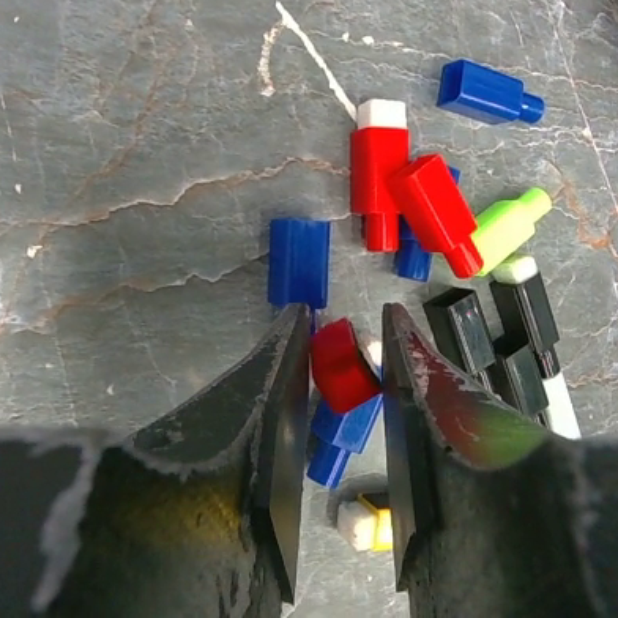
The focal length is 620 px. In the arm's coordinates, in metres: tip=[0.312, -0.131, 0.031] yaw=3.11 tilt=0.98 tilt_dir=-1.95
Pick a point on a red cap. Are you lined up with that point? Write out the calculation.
Red cap: at (342, 363)
Spot straight below the gripper: (345, 318)
Offset right in the image ≈ -0.005 m
Offset up in the image ≈ -0.009 m
Image right, in the arm's axes = (cos(yaw), sin(yaw)) = (cos(3.11), sin(3.11)) = (-1.000, 0.032)
Image up, in the arm's axes = (-sin(yaw), cos(yaw)) = (-0.032, -1.000)
Move = offset right × image right + offset up × image up = -0.005 × (-1.000, 0.032) + (-0.009) × (-0.032, -1.000) = (0.005, 0.009) m
Target = tip + move = (0.312, -0.131) + (0.005, 0.009) = (0.317, -0.122) m
Distance to move = √(0.005² + 0.009²) = 0.010 m
Lined up (within 0.02 m)? 0.010 < 0.02, so yes
